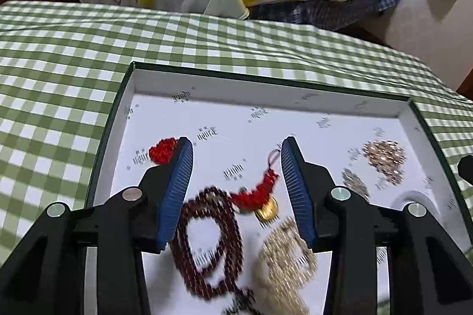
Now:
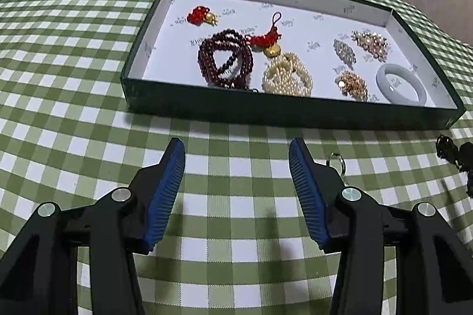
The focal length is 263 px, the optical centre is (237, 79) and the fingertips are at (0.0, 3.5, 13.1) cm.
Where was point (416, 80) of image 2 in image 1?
[431, 205]
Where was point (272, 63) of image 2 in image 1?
[267, 236]
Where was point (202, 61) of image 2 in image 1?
[178, 254]
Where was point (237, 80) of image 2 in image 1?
[222, 281]
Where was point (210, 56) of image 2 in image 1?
[187, 242]
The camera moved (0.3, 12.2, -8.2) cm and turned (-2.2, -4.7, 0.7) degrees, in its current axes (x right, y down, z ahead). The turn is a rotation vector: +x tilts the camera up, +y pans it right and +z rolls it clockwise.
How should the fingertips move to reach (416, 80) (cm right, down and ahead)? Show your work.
Match in image 1: (431, 205)
Lens distortion: too large to triangulate
Depth ≈ 26.6 cm
Right of the camera ≈ 21.7 cm
Down from the camera ≈ 0.1 cm
From the fingertips = (right, down, depth) - fingertips = (21.7, 0.1, 26.6) - (0.0, 3.5, 13.1) = (21.7, -3.4, 13.5) cm
Between the fingers? no
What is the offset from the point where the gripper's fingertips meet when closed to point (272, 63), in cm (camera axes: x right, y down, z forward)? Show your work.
Match in image 1: (267, 236)
Lens distortion: too large to triangulate
Depth ≈ 23.7 cm
Right of the camera = (x - centre x) × depth / focal length = (272 - 237) × 23.7 / 263 = 3.2 cm
Down from the camera = (y - centre y) × depth / focal length = (63 - 79) × 23.7 / 263 = -1.4 cm
From the fingertips = (right, down, depth) - fingertips = (3.2, -1.4, 23.7) - (0.0, 3.5, 13.1) = (3.2, -4.9, 10.6) cm
Between the fingers? no
